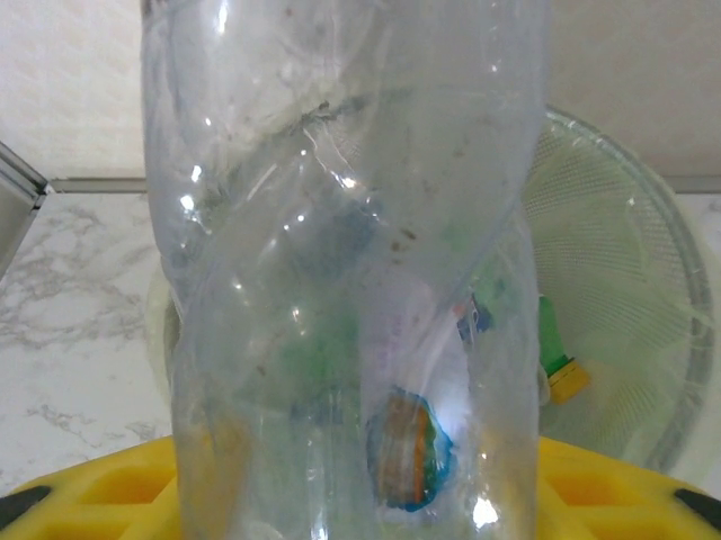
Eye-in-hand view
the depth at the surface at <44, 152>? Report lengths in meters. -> approximately 0.684 meters
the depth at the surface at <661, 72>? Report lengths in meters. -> approximately 0.432 meters
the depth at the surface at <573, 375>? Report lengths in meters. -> approximately 0.290 meters
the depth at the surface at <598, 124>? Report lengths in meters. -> approximately 0.497 meters
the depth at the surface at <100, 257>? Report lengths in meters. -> approximately 0.628 meters
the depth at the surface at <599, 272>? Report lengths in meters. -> approximately 0.265 meters
